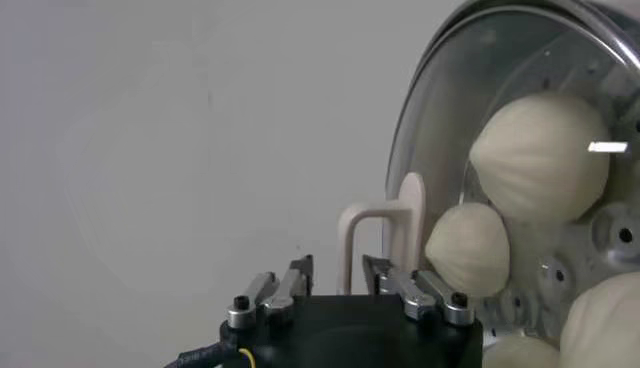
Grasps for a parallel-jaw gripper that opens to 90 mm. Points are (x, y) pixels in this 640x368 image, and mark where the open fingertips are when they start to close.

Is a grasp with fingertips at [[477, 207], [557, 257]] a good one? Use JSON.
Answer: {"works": false, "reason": "misses"}

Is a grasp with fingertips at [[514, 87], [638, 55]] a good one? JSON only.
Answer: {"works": false, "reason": "slips"}

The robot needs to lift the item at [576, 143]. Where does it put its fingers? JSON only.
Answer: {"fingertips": [[511, 223], [542, 83]]}

